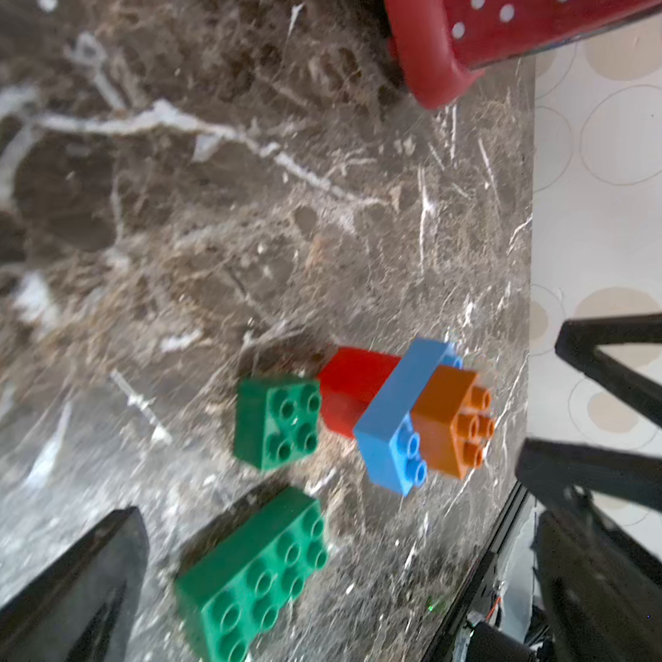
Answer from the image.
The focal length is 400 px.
How far off is the blue brick near (386, 438) from the hand's fingertips, in centimeters? Return JSON.
=> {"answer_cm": 7.2}
How far off is the small green square brick near (278, 405) from the hand's fingertips, in centimeters? Return JSON.
=> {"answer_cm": 7.1}
